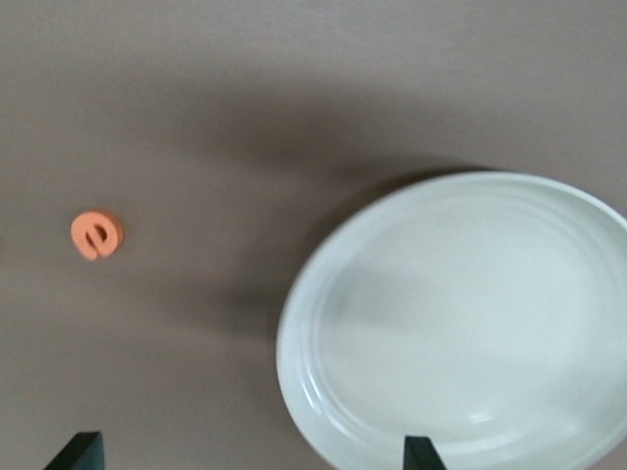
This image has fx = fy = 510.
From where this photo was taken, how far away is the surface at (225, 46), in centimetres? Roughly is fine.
The camera is 24 centimetres from the surface at (225, 46).
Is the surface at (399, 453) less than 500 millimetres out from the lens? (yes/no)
yes
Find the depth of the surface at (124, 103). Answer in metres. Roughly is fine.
Roughly 0.25 metres.
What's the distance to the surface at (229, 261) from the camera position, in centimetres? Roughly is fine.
I'd estimate 28 centimetres.
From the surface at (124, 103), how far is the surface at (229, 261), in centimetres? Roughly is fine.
Best guess: 10 centimetres.
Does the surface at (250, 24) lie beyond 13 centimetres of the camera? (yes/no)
yes
